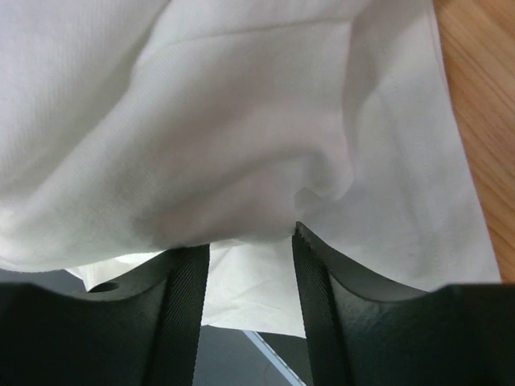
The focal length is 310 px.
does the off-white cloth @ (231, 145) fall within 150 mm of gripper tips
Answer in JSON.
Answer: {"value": true}
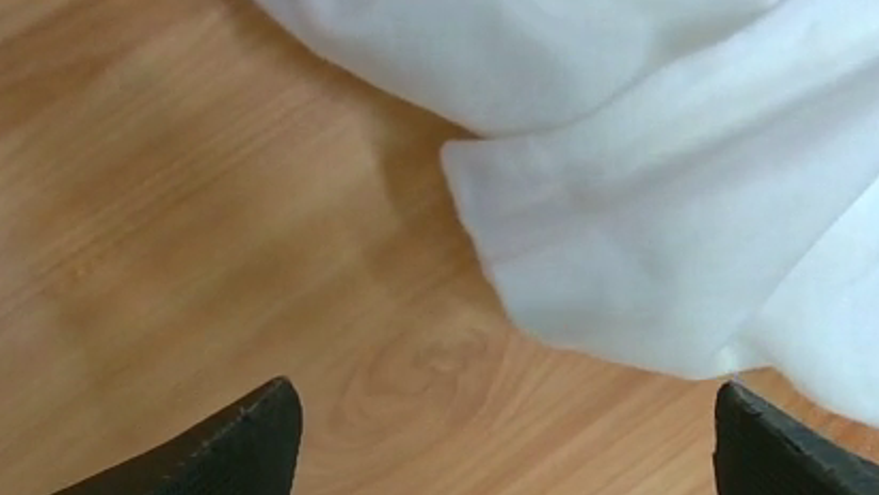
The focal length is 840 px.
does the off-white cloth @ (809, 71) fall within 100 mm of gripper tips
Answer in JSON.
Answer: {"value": true}
